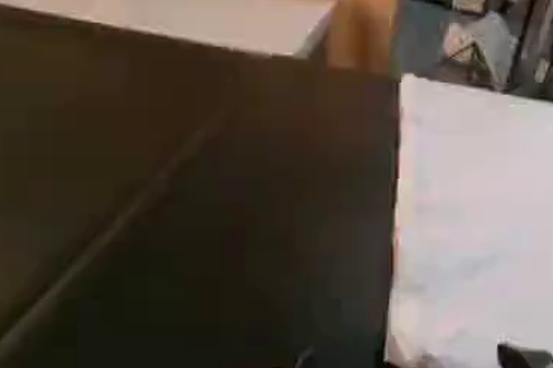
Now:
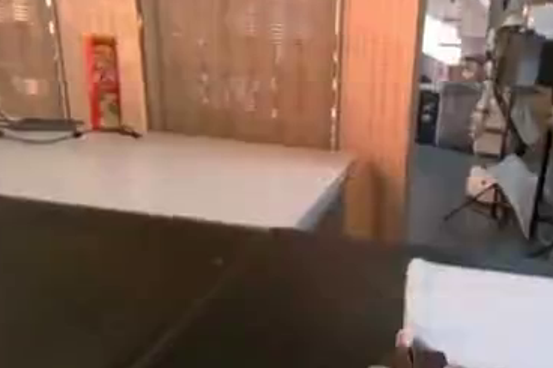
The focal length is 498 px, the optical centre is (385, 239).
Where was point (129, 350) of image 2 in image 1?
[162, 145]
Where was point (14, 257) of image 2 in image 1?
[20, 60]
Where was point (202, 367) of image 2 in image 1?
[230, 161]
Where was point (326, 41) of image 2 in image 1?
out of view
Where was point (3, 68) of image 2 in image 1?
out of view
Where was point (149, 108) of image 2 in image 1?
out of view
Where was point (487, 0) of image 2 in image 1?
out of view
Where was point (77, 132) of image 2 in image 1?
out of view
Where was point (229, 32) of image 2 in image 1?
out of view
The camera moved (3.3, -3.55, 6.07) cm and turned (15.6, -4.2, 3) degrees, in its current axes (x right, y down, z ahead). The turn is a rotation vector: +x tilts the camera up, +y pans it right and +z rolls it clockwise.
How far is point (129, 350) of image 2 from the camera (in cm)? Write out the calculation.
Match in image 1: (162, 145)
Lens distortion: small
Without the rotation = (162, 145) rotated by (-15.6, 4.2, -3) degrees = (206, 293)
Shift in x = 206 - 129 = 77 px
Pixels from centre = 206 - 385 = -179 px
Depth = (focal length · move right - pixels from centre · move ahead) / shift = (498 · 3.3 - (-179) · 6.07) / 77 = (1643.4 - (-1086.53)) / 77 = 2729.93 / 77 = 35.5 cm
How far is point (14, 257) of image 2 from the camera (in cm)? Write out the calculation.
Match in image 1: (20, 60)
Lens distortion: small
Without the rotation = (20, 60) rotated by (-15.6, 4.2, -3) degrees = (85, 224)
Shift in x = 85 - 14 = 71 px
Pixels from centre = 85 - 385 = -300 px
Depth = (focal length · move right - pixels from centre · move ahead) / shift = (498 · 3.3 - (-300) · 6.07) / 71 = (1643.4 - (-1821)) / 71 = 3464.4 / 71 = 48.8 cm
